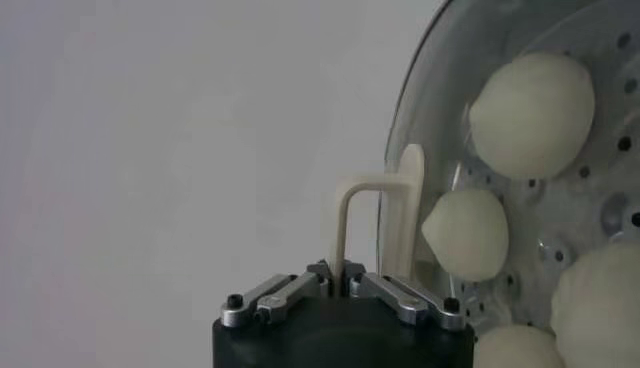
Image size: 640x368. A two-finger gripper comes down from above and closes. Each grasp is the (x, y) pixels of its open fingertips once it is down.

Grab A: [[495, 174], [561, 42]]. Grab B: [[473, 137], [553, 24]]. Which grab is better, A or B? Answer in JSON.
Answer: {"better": "A", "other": "slips"}

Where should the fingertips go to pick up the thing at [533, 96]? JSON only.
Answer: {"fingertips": [[492, 172], [588, 54]]}

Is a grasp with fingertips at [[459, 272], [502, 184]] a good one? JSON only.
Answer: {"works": true}

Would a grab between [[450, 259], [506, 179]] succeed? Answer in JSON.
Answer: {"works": true}

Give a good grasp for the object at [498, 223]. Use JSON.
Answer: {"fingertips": [[477, 175], [481, 297]]}

